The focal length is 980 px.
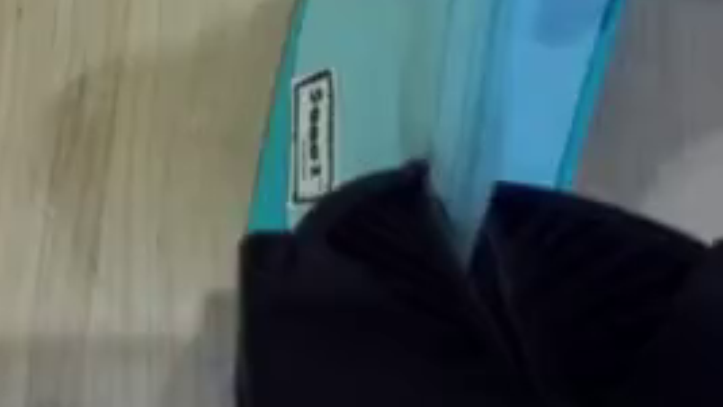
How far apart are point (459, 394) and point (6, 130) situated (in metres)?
0.198

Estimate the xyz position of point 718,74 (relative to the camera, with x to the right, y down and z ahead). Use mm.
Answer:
(106, -39, 312)

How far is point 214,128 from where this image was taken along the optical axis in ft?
0.939

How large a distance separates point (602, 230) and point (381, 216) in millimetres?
34

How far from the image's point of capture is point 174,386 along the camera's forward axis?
26.5cm

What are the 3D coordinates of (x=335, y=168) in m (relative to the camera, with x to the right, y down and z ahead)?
(-0.006, -0.008, 0.219)

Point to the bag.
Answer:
[403, 44]

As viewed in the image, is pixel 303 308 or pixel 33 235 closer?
pixel 303 308

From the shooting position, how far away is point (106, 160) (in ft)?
0.915

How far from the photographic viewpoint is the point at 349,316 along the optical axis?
0.439 ft

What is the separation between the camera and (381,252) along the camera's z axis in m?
0.146

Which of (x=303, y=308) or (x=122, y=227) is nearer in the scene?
(x=303, y=308)

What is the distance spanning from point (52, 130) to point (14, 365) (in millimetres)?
68

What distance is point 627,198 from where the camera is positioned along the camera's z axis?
29.7 cm

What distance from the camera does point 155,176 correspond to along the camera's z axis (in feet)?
0.918

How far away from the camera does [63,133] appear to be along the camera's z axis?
279 millimetres

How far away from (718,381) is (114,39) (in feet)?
0.700
